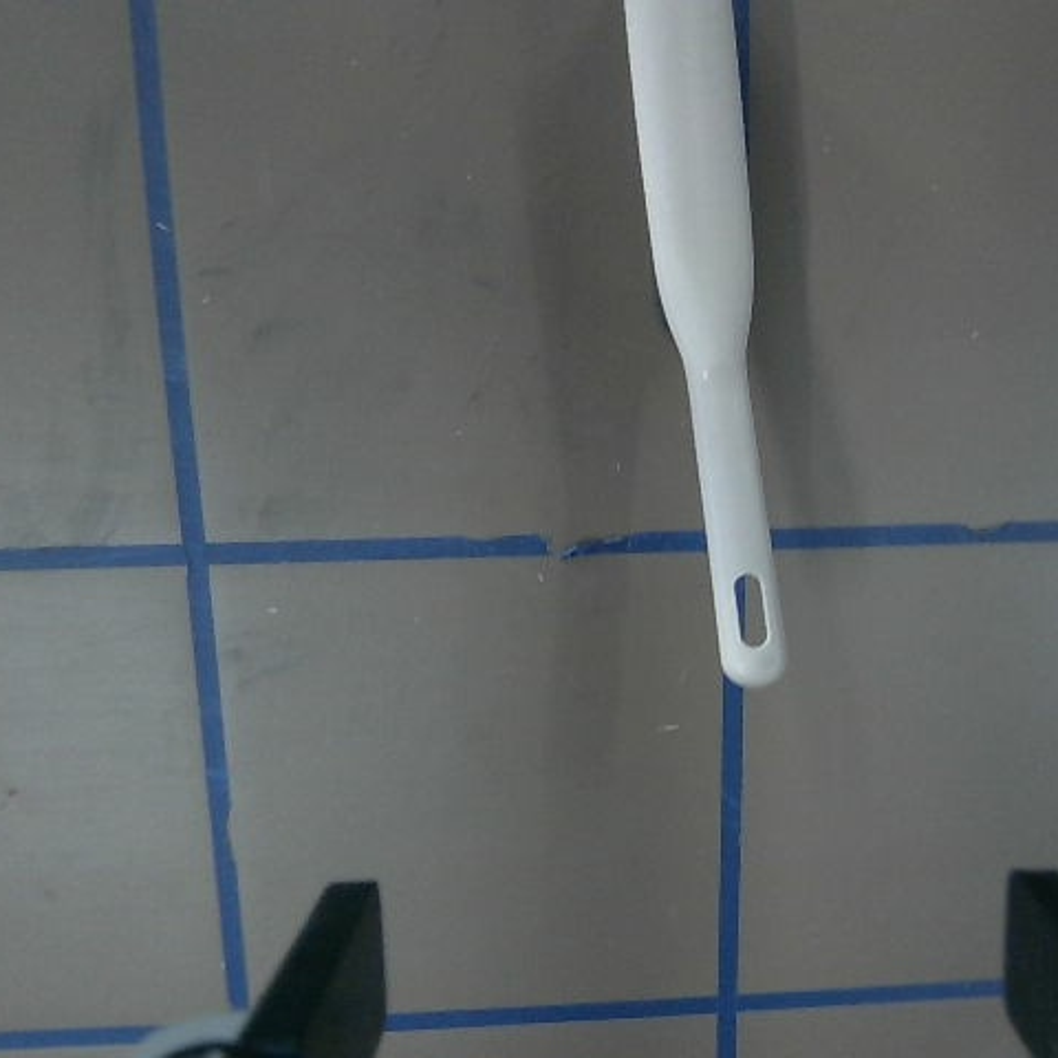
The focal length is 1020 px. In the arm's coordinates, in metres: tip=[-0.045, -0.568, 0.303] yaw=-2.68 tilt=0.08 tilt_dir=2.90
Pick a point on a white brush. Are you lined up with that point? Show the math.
White brush: pixel (679, 38)
Spot straight below the gripper: (602, 563)
Gap right in the image: about 0.027 m
Gap up in the image: about 0.203 m
Image right, in the arm's axes = (cos(yaw), sin(yaw)) = (cos(-2.68), sin(-2.68)) = (-0.895, -0.445)
Image up, in the arm's axes = (-sin(yaw), cos(yaw)) = (0.445, -0.895)
Move = gap right * image right + gap up * image up = 0.027 * (-0.895, -0.445) + 0.203 * (0.445, -0.895) = (0.066, -0.194) m
Goal = tip + move = (-0.045, -0.568) + (0.066, -0.194) = (0.021, -0.762) m
Length of the move = sqrt(0.066^2 + (-0.194)^2) = 0.205 m
Lined up (within 0.02 m)? 0.205 >= 0.02, so no
